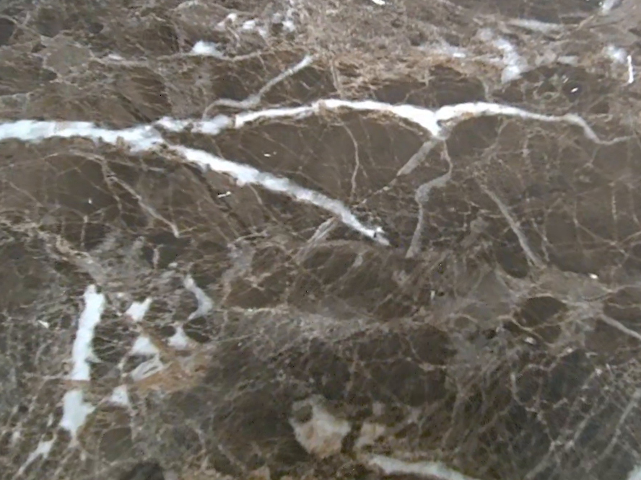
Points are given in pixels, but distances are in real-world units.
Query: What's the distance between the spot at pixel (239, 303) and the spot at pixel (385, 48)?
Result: 103 mm.
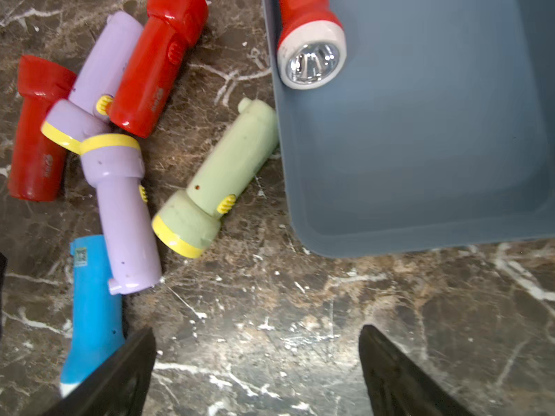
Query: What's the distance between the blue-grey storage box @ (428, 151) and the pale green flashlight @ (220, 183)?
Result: 157 mm.
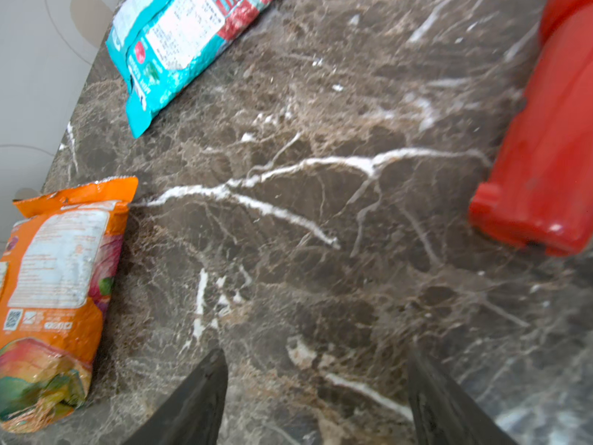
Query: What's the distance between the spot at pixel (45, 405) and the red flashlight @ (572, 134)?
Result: 283 mm.
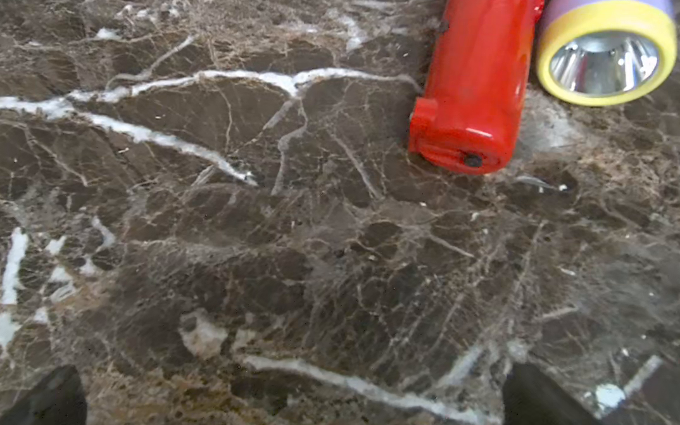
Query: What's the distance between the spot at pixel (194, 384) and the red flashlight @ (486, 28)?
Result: 159 mm.
